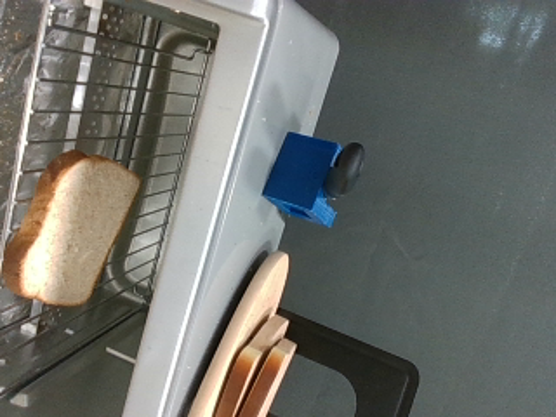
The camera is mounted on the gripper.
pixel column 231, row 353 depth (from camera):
36.5 centimetres
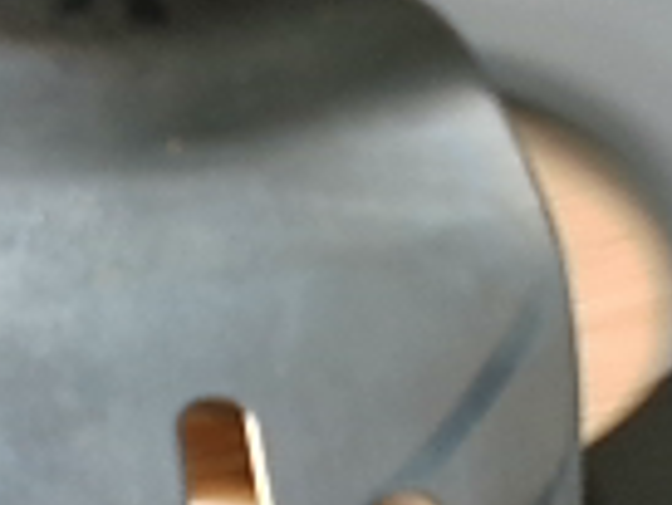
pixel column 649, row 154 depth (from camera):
24.6 centimetres
